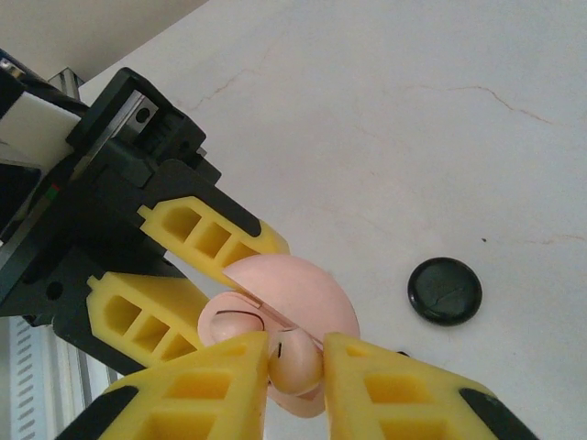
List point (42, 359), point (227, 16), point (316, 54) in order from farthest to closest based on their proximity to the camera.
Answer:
point (227, 16)
point (316, 54)
point (42, 359)

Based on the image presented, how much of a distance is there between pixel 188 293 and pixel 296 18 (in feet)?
1.428

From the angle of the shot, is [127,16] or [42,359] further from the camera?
[127,16]

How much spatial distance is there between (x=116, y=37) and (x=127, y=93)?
58.7 centimetres

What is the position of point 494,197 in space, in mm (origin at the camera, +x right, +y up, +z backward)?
(162, 18, -285)

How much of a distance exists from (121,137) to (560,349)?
0.919 feet

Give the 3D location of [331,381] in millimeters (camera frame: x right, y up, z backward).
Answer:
(9, -35, -77)

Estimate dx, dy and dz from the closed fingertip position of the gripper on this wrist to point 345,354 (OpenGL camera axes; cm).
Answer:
(1.0, 0.5, 1.7)

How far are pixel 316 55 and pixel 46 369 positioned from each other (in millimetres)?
442

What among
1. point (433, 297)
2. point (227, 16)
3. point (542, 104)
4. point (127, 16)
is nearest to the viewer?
point (433, 297)

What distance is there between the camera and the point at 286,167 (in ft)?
1.196

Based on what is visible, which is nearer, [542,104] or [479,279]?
[479,279]

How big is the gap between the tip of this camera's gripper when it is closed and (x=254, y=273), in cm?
2.4

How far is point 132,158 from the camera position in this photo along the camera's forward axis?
0.117m

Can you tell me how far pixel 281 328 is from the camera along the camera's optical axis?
0.101 m

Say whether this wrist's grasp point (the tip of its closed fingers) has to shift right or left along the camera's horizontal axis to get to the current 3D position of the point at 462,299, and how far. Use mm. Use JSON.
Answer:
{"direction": "right", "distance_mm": 116}

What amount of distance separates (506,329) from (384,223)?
117 mm

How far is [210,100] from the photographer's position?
0.447m

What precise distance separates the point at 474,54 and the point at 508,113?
0.079 meters

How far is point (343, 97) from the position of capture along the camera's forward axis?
38.0 cm

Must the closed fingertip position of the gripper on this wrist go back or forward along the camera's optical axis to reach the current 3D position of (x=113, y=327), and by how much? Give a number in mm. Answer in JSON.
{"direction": "forward", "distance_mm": 24}

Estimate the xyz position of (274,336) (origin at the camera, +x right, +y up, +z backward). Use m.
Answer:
(-0.004, -0.030, -0.092)

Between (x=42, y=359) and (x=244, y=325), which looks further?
(x=42, y=359)

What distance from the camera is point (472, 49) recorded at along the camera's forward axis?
353 millimetres

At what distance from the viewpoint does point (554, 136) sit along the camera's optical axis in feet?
0.954

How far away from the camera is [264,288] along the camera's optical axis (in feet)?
0.333

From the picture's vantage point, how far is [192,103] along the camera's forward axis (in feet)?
1.498
